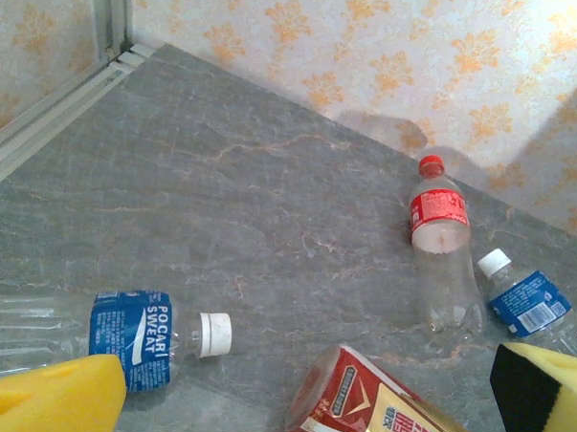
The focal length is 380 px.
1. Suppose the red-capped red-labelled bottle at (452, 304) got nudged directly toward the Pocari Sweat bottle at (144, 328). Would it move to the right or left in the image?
left
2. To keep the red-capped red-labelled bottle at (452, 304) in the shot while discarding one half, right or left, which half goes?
left
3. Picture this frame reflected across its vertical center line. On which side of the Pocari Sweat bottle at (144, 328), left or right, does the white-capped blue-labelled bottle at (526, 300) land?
left
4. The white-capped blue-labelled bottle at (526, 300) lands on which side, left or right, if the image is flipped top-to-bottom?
right
